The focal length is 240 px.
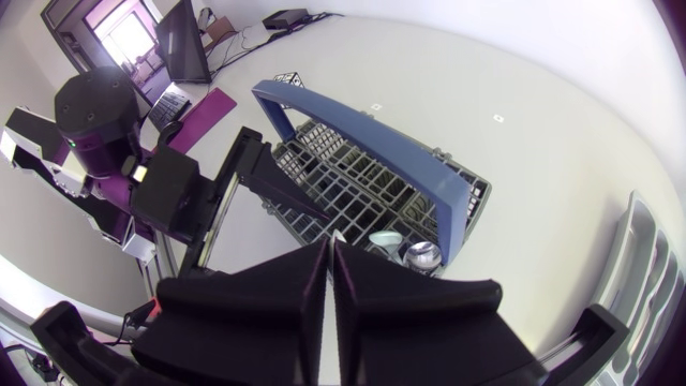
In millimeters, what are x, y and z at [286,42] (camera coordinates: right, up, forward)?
(-175, 523, 804)

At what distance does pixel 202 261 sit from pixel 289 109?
17.07 inches

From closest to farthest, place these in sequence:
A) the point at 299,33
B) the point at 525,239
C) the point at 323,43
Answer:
1. the point at 525,239
2. the point at 323,43
3. the point at 299,33

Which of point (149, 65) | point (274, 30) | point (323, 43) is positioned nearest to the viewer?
point (323, 43)

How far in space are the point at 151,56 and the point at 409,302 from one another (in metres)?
5.26

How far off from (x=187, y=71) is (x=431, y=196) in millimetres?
1170

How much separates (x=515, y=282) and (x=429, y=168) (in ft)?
0.81

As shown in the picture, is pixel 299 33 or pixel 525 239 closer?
pixel 525 239

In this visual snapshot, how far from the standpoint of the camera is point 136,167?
10.3cm

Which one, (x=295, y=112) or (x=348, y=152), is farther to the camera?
(x=295, y=112)

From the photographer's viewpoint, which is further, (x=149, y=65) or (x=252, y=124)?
(x=149, y=65)

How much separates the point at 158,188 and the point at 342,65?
568mm

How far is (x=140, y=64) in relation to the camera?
121.81 inches

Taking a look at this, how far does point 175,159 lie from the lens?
11.1 centimetres

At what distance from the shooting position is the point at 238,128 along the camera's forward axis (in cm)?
56.6

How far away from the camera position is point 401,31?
1.978 ft

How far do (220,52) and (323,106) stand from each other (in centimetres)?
128.8

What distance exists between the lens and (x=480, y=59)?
0.44 meters

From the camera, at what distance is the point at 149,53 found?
10.292 ft

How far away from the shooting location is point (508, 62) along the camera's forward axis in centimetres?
41.4

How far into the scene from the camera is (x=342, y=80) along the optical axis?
1.756ft

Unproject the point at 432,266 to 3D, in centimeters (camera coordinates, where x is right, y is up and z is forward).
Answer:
(7.2, -6.2, 15.9)

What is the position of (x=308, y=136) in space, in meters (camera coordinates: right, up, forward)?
(-0.030, 0.052, 0.283)
